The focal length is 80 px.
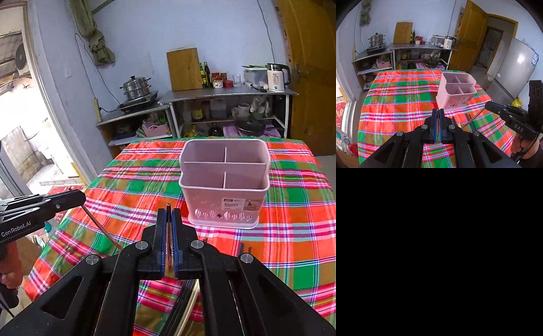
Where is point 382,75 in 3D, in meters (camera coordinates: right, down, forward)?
(-0.386, -0.103, 0.447)

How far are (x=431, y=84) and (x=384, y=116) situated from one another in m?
0.295

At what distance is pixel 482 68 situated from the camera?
319.2 centimetres

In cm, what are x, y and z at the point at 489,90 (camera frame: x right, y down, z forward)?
(85.4, 0.4, 115.3)

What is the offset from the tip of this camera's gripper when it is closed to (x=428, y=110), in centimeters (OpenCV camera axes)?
(-4.3, 4.8, 20.0)

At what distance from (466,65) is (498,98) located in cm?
125.4

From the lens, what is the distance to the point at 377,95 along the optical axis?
0.313 metres

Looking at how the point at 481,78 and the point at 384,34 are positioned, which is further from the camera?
the point at 481,78

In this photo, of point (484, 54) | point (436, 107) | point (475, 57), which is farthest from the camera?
point (484, 54)

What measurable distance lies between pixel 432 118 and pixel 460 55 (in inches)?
70.89

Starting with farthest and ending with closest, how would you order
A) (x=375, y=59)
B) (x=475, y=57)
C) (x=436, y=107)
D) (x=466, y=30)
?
(x=475, y=57) → (x=466, y=30) → (x=375, y=59) → (x=436, y=107)

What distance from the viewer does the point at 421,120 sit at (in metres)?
0.287

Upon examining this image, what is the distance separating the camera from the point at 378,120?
0.231m

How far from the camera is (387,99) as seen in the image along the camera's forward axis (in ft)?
1.028

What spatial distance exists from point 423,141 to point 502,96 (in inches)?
50.67

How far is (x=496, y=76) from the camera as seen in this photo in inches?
38.88

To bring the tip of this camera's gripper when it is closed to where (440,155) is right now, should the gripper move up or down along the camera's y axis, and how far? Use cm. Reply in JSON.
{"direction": "down", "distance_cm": 18.4}

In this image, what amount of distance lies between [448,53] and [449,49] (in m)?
0.223

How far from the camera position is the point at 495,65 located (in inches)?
90.07

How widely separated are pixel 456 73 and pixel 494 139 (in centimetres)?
37.4

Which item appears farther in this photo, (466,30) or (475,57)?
(475,57)

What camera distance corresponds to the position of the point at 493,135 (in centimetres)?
27.4

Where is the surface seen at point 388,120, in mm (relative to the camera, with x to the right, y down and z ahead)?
(-193, 117, 248)

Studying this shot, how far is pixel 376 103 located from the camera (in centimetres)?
28.1

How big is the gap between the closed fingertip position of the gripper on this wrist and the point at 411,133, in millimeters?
67

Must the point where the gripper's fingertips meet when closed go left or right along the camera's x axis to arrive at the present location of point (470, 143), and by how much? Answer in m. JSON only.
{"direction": "right", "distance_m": 0.032}

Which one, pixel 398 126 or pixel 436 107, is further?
pixel 436 107
